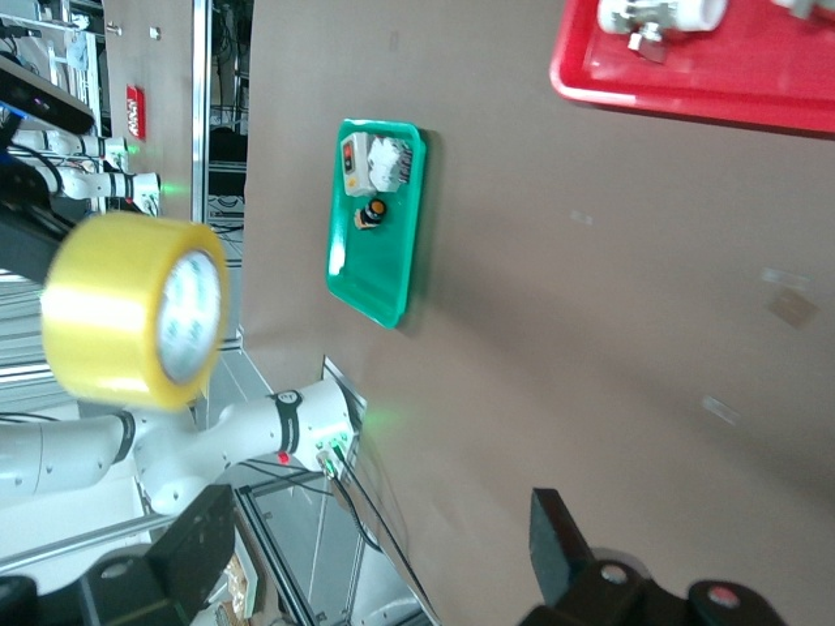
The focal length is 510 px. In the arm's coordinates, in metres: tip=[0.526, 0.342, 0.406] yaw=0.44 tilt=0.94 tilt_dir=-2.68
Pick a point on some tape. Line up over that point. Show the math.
Tape: pixel (131, 313)
Spot straight below the gripper: (811, 341)
Error right in the picture ≈ -0.124 m
Error up in the picture ≈ 0.053 m
Picture right, in the arm's axes = (cos(yaw), sin(yaw)) = (cos(0.44), sin(0.44)) = (0.905, 0.426)
Picture up, in the arm's axes = (-sin(yaw), cos(yaw)) = (-0.426, 0.905)
Move = error right × picture right + error up × picture up = -0.124 × (0.905, 0.426) + 0.053 × (-0.426, 0.905) = (-0.135, -0.005) m
Target = tip + move = (0.526, 0.342) + (-0.135, -0.005) = (0.391, 0.337) m
Distance to move = √((-0.135)² + (-0.005)²) = 0.135 m
Lined up before moving (within 0.02 m)? 0.135 ≥ 0.02, so no
